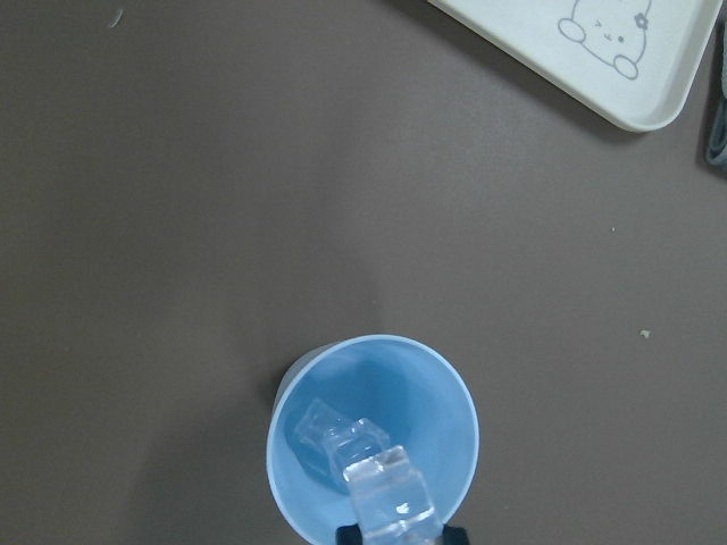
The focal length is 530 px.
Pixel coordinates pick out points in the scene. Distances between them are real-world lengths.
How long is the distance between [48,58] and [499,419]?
28.2 centimetres

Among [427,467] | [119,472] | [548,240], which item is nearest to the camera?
[427,467]

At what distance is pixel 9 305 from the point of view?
0.228 meters

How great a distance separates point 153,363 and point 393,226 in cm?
13.4

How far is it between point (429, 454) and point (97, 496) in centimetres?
14.8

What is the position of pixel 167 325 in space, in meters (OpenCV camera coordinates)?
(-0.091, 0.023, 0.244)

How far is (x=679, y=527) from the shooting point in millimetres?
310

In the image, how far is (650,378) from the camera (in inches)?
12.24

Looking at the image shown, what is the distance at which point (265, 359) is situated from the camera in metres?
0.255

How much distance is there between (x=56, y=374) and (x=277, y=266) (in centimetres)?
10.8

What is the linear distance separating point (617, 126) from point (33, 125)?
310mm

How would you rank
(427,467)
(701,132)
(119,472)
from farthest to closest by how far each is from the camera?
1. (701,132)
2. (119,472)
3. (427,467)

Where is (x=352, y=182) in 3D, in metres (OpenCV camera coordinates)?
(-0.006, -0.048, 0.271)

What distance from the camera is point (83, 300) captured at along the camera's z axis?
9.29 inches

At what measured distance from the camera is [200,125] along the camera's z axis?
253mm

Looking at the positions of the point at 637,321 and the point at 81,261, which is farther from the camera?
the point at 637,321

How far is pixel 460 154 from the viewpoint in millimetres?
288

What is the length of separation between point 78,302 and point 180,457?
0.083 metres

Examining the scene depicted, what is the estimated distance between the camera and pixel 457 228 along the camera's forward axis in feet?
0.934

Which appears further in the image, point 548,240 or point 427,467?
point 548,240

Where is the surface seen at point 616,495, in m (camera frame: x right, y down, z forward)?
(0.144, 0.126, 0.301)

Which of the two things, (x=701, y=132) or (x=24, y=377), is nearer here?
(x=24, y=377)

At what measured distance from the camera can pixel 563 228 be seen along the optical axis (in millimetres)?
302
